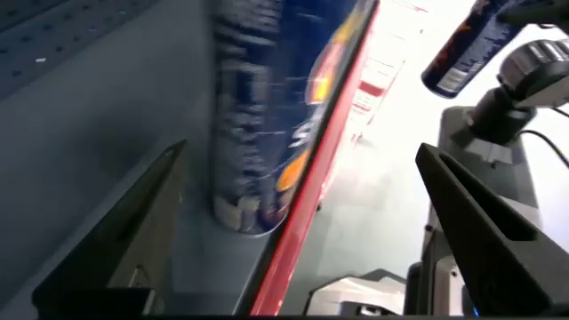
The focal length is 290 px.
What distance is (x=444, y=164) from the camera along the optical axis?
111 millimetres

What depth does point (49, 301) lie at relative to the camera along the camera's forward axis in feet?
0.20

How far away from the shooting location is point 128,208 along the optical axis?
0.282 feet

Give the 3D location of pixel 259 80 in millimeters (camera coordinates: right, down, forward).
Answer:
(-11, -39, 136)

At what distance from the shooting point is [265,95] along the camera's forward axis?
14.1cm

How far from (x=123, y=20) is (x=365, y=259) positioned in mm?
1142

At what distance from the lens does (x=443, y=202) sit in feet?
0.35

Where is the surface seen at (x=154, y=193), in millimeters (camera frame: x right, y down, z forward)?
(-41, 9, 92)

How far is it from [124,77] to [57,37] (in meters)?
0.08

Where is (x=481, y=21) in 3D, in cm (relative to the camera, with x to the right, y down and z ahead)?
(25.0, -18.1, 36.6)

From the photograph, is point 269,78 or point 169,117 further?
point 169,117

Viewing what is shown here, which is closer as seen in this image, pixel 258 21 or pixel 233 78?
pixel 258 21

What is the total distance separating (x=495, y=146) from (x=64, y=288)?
2.020ft

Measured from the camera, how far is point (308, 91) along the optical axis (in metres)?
0.14

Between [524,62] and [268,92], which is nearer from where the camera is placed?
[268,92]

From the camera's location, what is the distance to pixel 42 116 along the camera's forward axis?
27.7 cm

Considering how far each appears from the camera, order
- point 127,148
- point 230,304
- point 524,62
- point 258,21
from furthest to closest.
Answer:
point 524,62 → point 127,148 → point 230,304 → point 258,21

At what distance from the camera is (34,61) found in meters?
0.29

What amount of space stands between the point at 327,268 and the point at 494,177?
2.589ft

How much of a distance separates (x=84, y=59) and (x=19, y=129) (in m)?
0.11

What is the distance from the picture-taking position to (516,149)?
50.7 cm

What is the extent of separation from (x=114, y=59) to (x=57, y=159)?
0.15 metres

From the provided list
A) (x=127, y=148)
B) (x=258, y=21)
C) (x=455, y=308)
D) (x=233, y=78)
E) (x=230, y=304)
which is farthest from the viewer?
(x=455, y=308)
